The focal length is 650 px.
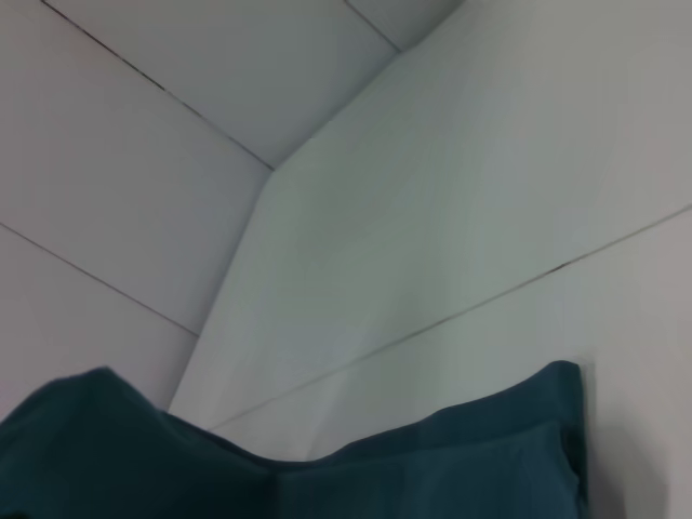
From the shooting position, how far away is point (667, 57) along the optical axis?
1.580 feet

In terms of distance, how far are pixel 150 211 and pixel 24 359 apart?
31.5 centimetres

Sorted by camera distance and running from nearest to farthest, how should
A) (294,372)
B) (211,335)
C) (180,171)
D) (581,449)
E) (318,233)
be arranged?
(581,449) < (294,372) < (318,233) < (211,335) < (180,171)

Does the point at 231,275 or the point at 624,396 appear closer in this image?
the point at 624,396

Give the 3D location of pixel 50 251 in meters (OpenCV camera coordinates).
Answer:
(-0.444, -0.015, 0.971)

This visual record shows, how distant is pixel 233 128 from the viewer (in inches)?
47.78

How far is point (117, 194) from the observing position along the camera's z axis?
41.89 inches

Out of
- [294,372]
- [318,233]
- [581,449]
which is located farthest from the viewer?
[318,233]

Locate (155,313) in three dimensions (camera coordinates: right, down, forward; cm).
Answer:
(-31.3, 8.2, 104.4)

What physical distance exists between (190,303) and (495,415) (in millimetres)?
772

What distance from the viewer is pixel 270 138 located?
1226 millimetres

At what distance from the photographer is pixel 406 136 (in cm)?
82.6

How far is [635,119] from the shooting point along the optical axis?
470 mm

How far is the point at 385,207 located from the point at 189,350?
48.0 centimetres

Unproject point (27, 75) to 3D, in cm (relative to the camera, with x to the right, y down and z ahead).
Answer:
(-50.1, -28.8, 102.1)

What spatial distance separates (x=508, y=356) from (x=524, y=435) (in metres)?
0.07

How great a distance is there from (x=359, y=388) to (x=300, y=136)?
74.4cm

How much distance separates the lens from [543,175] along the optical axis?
1.718 feet

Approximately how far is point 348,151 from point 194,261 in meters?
0.34

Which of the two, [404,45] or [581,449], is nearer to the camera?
[581,449]

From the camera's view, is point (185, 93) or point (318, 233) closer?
point (318, 233)

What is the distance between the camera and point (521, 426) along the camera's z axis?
385 mm

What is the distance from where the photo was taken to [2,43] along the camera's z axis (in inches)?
39.67
